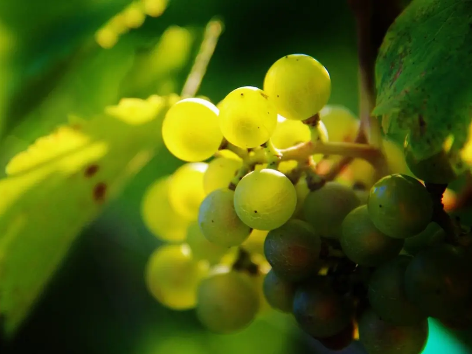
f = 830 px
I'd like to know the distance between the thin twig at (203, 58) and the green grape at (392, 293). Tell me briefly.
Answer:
8.3 centimeters
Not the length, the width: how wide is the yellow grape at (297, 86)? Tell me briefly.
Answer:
1.4 centimeters, roughly.
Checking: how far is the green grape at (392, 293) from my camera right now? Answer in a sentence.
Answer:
I'd estimate 16.8 centimeters.
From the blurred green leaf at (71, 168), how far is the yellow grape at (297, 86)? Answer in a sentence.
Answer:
It comes to 6.5 centimeters.
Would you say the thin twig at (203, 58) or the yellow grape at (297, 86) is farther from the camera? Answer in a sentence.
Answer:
It's the thin twig.
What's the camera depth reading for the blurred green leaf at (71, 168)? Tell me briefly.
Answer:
Roughly 20.7 centimeters from the viewpoint.
